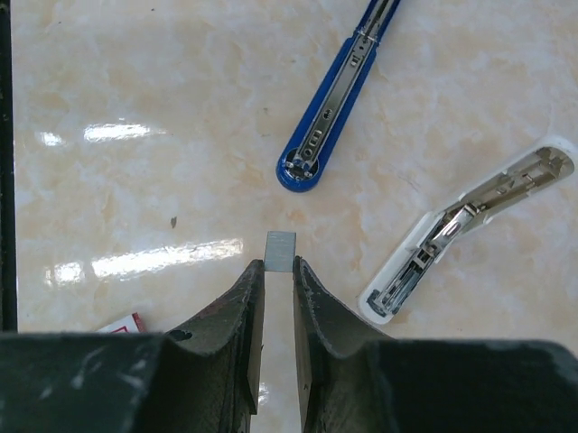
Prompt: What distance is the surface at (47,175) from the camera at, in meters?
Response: 0.266 meters.

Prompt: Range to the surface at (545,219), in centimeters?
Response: 31.9 centimeters.

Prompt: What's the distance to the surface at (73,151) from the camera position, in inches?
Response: 10.7 inches.

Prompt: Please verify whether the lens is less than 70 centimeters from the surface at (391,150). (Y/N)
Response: Y.

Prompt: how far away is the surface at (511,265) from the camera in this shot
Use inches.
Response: 12.0 inches.

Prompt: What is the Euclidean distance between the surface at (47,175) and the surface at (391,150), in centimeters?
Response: 27.8 centimeters.

